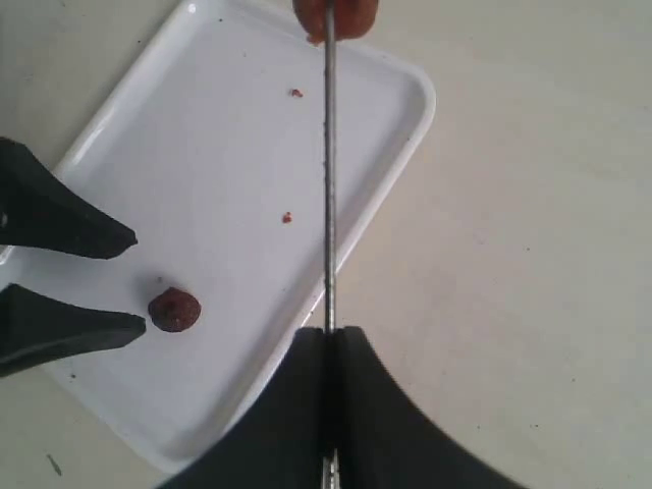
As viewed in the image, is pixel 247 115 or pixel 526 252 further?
pixel 247 115

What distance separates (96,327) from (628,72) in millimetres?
294

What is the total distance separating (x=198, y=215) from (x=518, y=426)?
206 mm

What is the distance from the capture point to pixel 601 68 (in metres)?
0.274

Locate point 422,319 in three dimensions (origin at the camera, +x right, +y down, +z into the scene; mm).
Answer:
(51, 49, 261)

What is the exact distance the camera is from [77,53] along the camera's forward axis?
1.163 ft

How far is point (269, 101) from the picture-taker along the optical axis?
31.3 cm

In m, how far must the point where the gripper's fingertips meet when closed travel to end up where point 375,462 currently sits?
0.054

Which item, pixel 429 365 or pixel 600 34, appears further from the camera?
pixel 600 34

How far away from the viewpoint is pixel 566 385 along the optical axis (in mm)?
240

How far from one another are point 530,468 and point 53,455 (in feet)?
0.826

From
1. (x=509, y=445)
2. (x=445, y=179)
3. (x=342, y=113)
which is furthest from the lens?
(x=342, y=113)

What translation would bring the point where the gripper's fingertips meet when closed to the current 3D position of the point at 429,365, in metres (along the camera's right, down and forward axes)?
(0.051, 0.038, 0.134)

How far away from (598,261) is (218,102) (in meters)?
0.235

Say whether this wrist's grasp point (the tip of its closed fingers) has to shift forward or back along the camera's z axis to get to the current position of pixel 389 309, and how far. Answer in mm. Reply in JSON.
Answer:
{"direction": "forward", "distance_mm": 146}

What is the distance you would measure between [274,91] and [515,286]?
18.2 centimetres

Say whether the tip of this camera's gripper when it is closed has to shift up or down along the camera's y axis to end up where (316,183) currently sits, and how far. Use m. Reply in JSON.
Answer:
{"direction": "up", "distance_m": 0.057}

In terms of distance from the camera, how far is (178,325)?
27.3 cm

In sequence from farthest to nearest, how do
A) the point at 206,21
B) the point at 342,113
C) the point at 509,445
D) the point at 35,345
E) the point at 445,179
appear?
1. the point at 206,21
2. the point at 342,113
3. the point at 445,179
4. the point at 509,445
5. the point at 35,345

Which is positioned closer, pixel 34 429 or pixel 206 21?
pixel 34 429

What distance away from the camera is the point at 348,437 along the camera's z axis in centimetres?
7.9

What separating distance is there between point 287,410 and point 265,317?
0.201 meters

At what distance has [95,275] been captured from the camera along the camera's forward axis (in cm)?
30.6

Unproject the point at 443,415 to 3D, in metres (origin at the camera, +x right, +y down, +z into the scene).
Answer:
(0.058, 0.093, 0.247)

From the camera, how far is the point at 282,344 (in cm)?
26.8

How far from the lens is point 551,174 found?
0.870 ft

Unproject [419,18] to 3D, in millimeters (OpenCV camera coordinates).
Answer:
(57, -124, 306)
